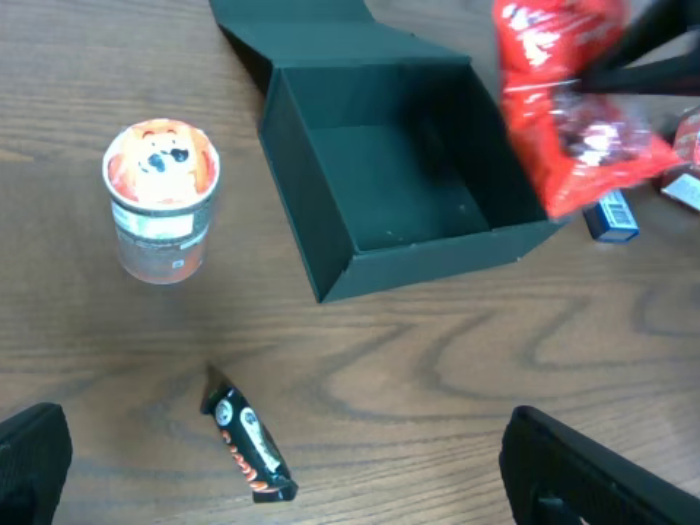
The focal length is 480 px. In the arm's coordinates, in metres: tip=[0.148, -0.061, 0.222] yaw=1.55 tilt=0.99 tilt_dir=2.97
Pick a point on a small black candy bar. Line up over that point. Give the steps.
Small black candy bar: pixel (248, 441)
Spot straight below the gripper: (194, 499)
Error right in the picture ≈ 0.027 m
Error up in the picture ≈ 0.032 m
Picture right, in the arm's axes = (cos(yaw), sin(yaw)) = (cos(1.55), sin(1.55)) = (0.021, 1.000)
Picture up, in the arm's axes = (-sin(yaw), cos(yaw)) = (-1.000, 0.021)
Move = error right · picture right + error up · picture up = 0.027 · (0.021, 1.000) + 0.032 · (-1.000, 0.021) = (-0.031, 0.028) m
Target = tip + move = (0.148, -0.061) + (-0.031, 0.028) = (0.117, -0.033) m
Distance to move = √((-0.031)² + 0.028²) = 0.042 m
Lined up to begin with (within 0.02 m)? 0.042 ≥ 0.02, so no
